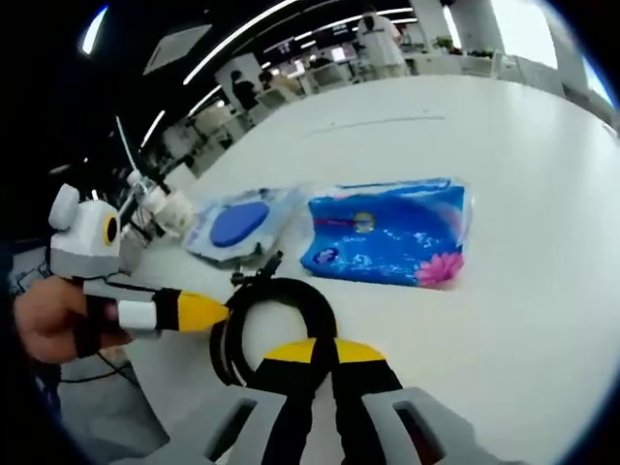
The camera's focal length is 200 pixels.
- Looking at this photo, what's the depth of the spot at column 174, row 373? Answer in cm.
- 15.2 cm
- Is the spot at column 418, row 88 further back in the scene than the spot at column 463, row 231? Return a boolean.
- true
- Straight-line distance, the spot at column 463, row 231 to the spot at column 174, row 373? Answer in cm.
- 30.9 cm
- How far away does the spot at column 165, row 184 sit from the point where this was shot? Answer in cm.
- 58.4 cm
